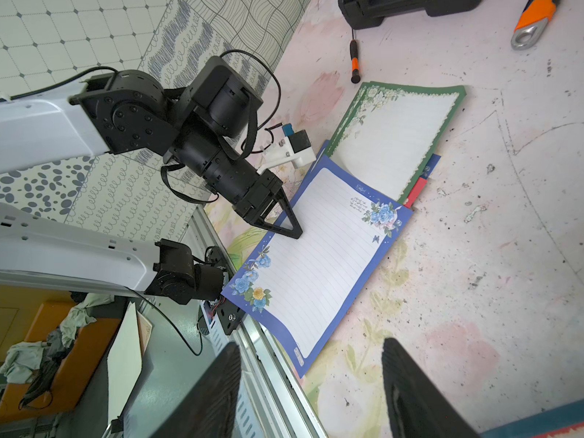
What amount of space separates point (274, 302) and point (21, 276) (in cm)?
31.9

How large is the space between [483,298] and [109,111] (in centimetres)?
39.1

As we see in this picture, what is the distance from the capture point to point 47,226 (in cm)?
34.3

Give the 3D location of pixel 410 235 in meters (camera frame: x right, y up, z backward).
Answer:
(0.142, -0.018, -0.286)

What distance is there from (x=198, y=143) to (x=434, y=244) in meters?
0.30

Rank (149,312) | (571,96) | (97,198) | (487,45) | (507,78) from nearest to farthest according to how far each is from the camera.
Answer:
(571,96), (507,78), (487,45), (97,198), (149,312)

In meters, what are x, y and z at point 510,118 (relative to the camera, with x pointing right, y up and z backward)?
(0.232, 0.099, -0.243)

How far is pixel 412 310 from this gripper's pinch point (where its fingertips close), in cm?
21.2

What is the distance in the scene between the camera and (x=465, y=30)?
1.000 feet

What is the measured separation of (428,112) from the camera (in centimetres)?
30.6

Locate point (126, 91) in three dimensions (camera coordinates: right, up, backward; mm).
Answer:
(-158, 114, -244)

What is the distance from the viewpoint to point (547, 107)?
0.732ft

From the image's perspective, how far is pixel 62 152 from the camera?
0.25 meters

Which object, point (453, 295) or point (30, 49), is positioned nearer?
point (453, 295)

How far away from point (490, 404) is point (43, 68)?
81.0cm

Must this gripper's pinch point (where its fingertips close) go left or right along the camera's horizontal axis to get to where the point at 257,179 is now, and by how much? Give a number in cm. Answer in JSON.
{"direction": "left", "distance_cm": 5.2}

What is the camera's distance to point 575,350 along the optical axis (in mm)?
173

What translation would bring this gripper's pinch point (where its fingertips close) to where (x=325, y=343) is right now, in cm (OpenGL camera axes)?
(3.9, -10.4, -22.9)

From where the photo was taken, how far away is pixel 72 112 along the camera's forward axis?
23.6 centimetres

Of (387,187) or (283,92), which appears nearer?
(387,187)

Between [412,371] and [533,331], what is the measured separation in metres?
0.20

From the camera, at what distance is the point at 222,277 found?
50.6 centimetres

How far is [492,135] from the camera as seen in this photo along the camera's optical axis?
0.825 ft

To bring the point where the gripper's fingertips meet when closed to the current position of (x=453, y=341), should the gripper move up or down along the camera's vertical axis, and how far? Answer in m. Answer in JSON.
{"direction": "down", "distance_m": 0.060}

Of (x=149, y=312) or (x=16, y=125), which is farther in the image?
(x=149, y=312)

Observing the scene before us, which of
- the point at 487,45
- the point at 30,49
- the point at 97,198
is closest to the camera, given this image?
the point at 487,45

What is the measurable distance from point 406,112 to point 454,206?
0.15 metres
